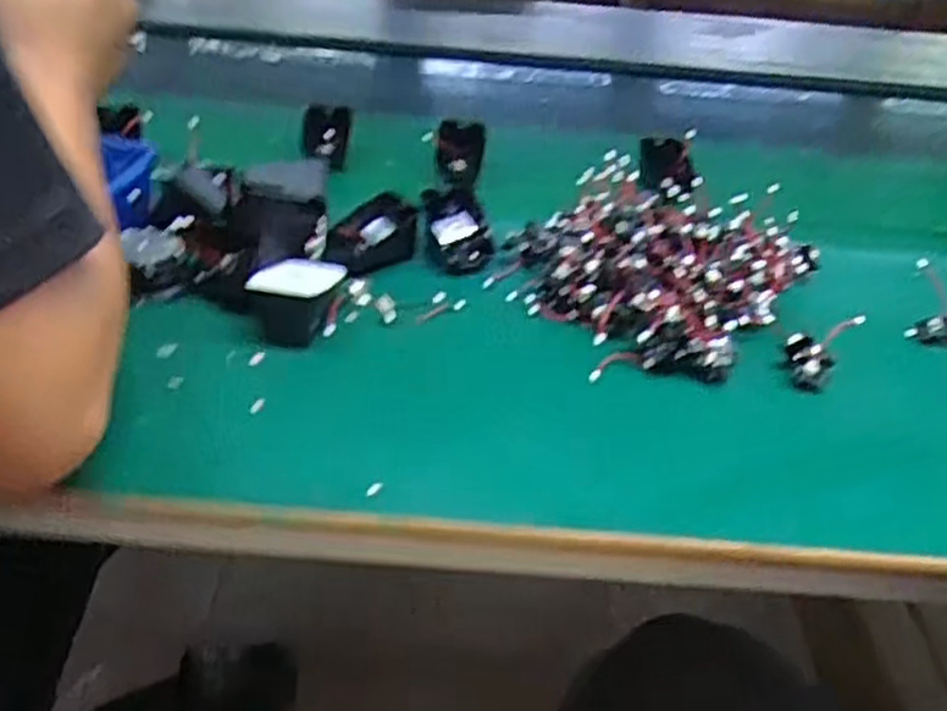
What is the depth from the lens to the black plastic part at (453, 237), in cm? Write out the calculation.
Edges: (456, 188), (456, 276)
True span across the line of sight ≈ 6.3 cm
Apparent span = 276 - 188 = 88 px
Focal length ≈ 850 px
Distance from the camera = focal length × true span / apparent span = 850 × 6.3 / 88 = 60.9 cm
